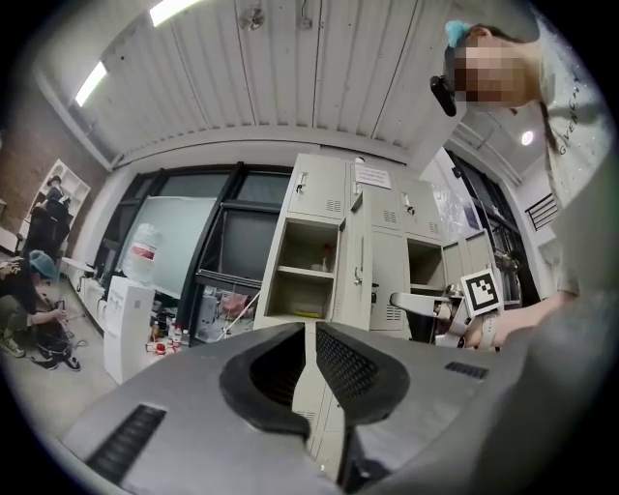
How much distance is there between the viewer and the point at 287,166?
1.818 meters

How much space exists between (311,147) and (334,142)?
274mm

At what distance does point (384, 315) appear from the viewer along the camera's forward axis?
0.511 m

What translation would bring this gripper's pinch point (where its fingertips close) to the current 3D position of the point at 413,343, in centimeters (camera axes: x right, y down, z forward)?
(5.0, 0.1, -4.7)

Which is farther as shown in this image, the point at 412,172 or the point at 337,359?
the point at 412,172

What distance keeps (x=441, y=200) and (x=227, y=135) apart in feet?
8.114

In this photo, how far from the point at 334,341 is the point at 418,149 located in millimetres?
2095

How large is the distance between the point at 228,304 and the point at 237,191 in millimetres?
1417

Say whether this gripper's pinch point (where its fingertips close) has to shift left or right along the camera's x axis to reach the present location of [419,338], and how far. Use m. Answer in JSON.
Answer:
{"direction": "right", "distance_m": 0.213}

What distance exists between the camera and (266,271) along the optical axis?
557mm

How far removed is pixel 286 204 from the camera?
676mm

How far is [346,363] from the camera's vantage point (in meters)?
0.071

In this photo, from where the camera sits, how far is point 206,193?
1.725 meters

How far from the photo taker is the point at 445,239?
65.3cm

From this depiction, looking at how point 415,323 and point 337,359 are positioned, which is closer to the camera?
point 337,359

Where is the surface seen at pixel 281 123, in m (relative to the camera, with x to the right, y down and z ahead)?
(-0.354, -1.571, 1.492)

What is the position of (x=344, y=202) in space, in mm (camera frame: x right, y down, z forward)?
(172, -223, 694)

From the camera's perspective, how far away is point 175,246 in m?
1.385

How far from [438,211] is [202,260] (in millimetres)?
1991

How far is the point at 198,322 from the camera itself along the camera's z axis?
4.152 ft

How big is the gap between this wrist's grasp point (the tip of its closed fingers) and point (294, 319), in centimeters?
46.2

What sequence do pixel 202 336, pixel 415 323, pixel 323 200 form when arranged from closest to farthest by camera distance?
pixel 415 323
pixel 323 200
pixel 202 336

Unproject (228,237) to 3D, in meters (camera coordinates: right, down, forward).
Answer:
(-0.924, -0.116, 1.530)

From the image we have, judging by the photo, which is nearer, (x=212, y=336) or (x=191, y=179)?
(x=212, y=336)

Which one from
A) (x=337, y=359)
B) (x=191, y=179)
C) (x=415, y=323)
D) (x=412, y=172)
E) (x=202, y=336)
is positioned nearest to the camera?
(x=337, y=359)

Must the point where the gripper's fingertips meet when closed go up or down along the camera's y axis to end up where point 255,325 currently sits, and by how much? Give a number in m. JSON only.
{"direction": "down", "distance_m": 0.233}

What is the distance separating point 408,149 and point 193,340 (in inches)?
131.96
